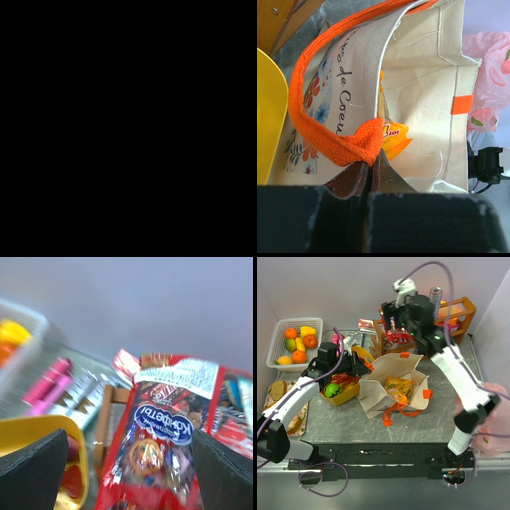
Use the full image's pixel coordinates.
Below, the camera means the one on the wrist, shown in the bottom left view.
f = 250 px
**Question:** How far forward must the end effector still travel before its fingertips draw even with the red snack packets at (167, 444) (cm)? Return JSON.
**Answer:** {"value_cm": 5.2}

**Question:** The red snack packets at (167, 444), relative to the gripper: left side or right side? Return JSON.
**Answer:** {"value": "right"}

